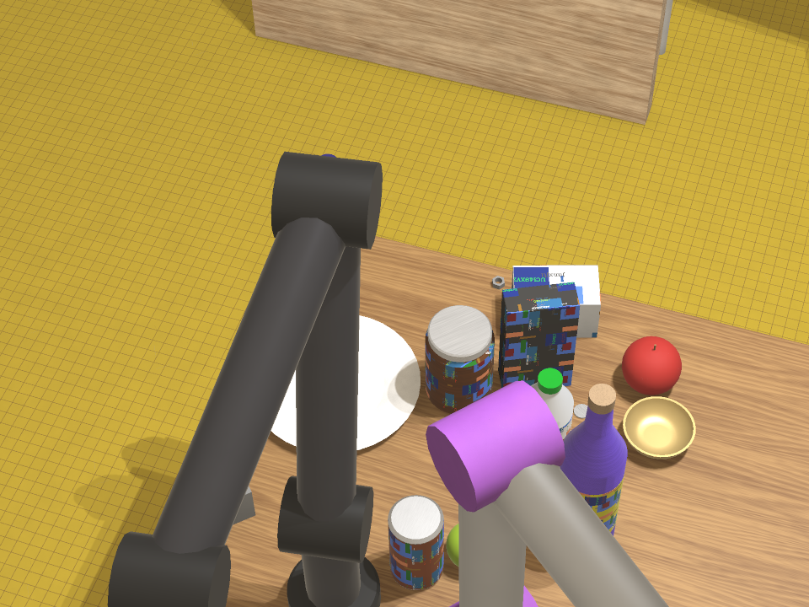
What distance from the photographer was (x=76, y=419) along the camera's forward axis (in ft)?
10.112

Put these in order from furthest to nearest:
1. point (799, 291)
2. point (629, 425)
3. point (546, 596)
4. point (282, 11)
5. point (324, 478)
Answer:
point (282, 11), point (799, 291), point (629, 425), point (546, 596), point (324, 478)

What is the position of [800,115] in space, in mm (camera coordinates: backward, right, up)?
(-3529, 850, 404)

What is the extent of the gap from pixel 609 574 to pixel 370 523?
1.457 feet

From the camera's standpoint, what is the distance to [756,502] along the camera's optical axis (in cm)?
207.9

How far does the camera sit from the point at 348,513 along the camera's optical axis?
71.16 inches

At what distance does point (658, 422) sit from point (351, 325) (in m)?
0.634

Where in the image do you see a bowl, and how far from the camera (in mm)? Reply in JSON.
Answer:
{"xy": [659, 427], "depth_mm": 2144}

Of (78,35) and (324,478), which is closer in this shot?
(324,478)

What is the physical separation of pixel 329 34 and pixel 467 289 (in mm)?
1466

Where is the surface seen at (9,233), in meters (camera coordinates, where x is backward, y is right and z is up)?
(-3.363, -0.806, 0.144)

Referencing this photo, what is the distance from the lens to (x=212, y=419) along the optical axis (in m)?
1.528

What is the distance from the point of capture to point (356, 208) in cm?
155.3

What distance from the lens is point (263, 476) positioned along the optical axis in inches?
83.20

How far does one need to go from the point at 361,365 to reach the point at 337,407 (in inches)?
19.63

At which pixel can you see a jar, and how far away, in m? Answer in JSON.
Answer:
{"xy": [458, 357], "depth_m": 2.064}

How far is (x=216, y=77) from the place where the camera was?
142.81 inches

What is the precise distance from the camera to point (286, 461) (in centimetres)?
212.7

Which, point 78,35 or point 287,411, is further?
point 78,35
